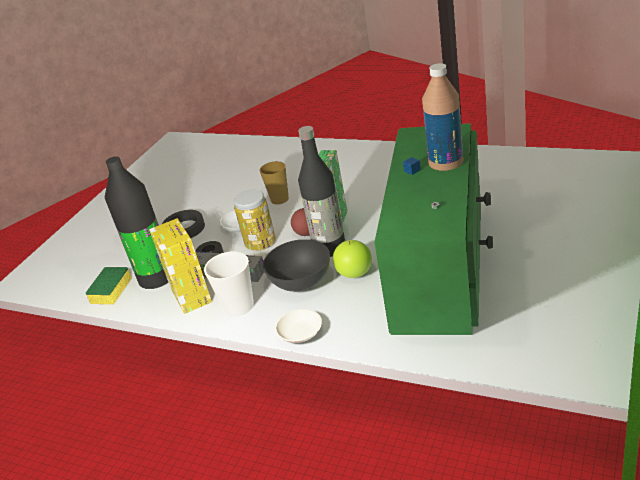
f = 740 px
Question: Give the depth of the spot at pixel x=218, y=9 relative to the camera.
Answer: 4.36 meters

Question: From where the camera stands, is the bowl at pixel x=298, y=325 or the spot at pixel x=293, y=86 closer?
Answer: The bowl at pixel x=298, y=325

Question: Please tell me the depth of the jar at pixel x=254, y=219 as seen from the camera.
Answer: 1.67 meters

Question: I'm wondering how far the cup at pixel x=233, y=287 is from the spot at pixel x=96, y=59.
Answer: 2.92 meters

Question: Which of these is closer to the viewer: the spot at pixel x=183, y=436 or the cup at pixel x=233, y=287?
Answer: The cup at pixel x=233, y=287

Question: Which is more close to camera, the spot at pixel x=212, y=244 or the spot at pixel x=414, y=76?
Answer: The spot at pixel x=212, y=244

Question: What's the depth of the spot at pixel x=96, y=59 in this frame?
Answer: 4.00 meters

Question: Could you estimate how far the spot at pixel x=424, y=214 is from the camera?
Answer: 1.34 meters

